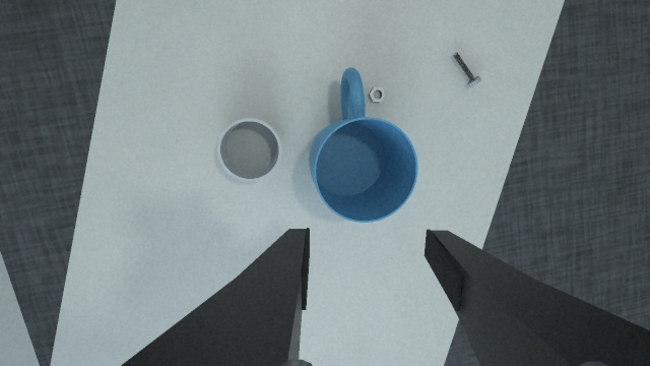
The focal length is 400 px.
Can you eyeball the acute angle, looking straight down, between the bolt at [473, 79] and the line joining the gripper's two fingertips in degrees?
~50 deg
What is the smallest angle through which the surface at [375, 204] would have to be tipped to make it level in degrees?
~88 deg
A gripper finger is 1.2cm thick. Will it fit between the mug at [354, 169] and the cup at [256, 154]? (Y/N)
Y
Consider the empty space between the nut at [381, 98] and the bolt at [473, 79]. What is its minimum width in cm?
~7.1cm
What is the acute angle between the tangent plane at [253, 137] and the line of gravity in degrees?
~90 deg
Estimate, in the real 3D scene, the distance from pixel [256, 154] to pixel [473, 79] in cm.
~20.9cm
